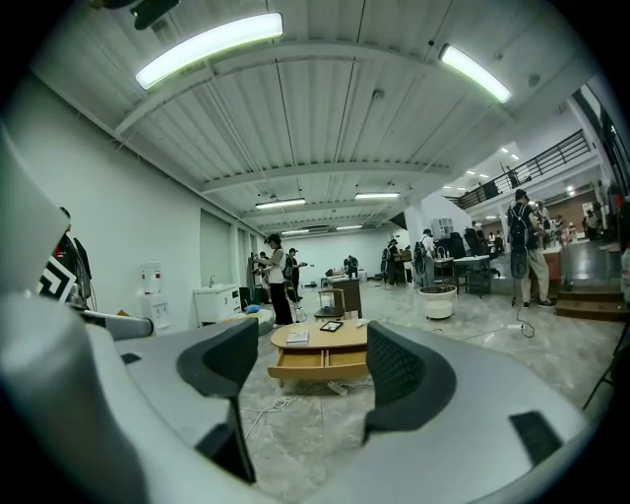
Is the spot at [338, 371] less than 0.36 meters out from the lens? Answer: No.
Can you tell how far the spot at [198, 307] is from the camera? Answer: 2.21 meters.
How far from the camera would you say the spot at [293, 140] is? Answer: 1.88 meters.
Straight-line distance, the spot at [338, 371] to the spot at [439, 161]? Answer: 3.97 meters.
